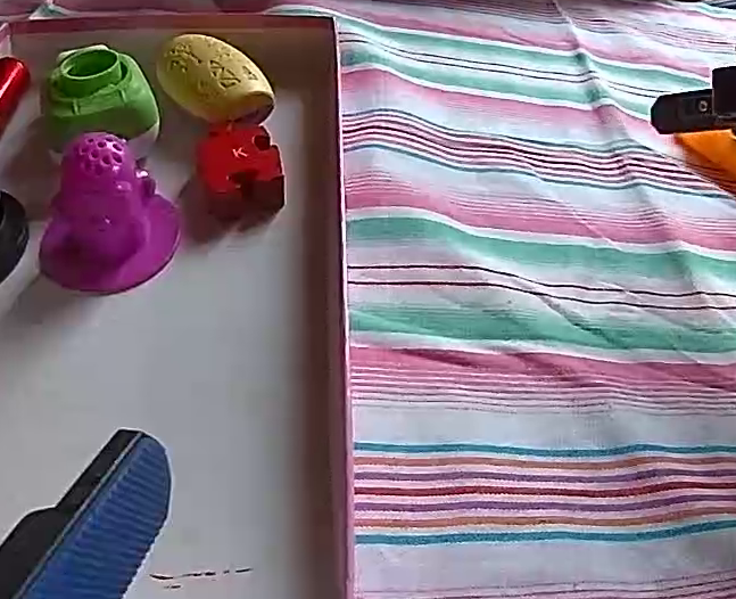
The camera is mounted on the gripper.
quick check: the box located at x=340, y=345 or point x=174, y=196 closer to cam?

box located at x=340, y=345

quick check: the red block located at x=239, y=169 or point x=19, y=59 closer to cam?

red block located at x=239, y=169

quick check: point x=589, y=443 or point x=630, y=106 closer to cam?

point x=589, y=443

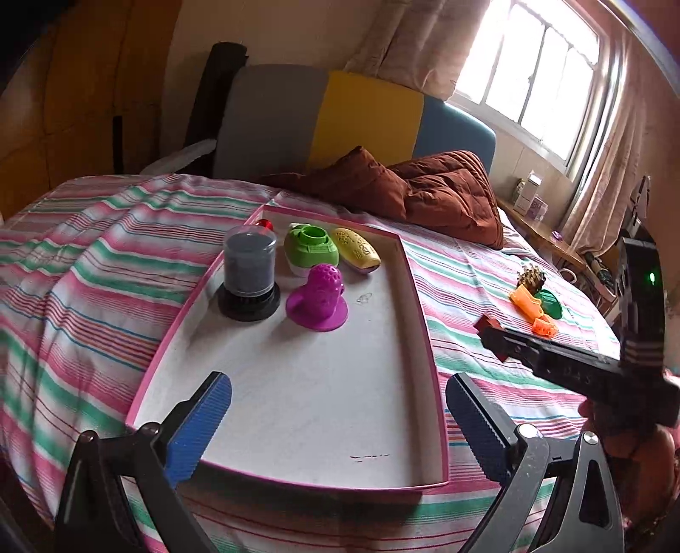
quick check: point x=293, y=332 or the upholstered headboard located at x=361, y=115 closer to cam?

point x=293, y=332

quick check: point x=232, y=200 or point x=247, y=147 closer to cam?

point x=232, y=200

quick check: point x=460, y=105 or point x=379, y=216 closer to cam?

point x=379, y=216

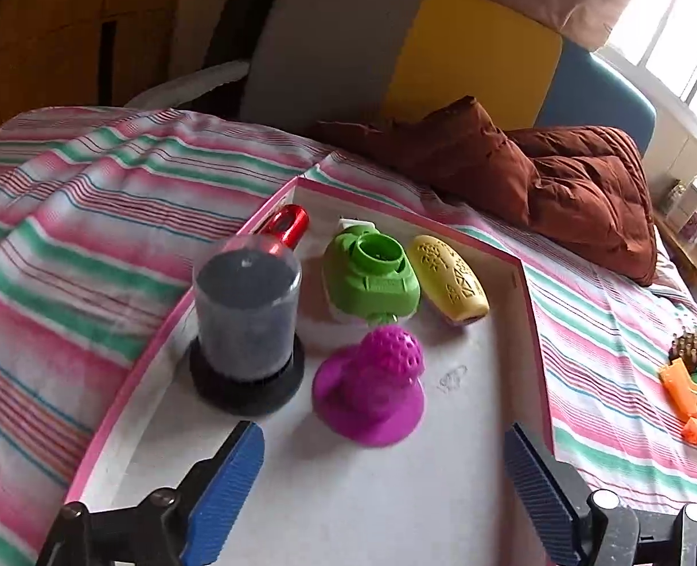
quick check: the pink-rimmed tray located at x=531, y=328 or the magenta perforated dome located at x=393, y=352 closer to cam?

magenta perforated dome

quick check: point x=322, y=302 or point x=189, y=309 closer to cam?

point x=189, y=309

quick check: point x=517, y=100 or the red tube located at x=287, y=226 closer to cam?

red tube located at x=287, y=226

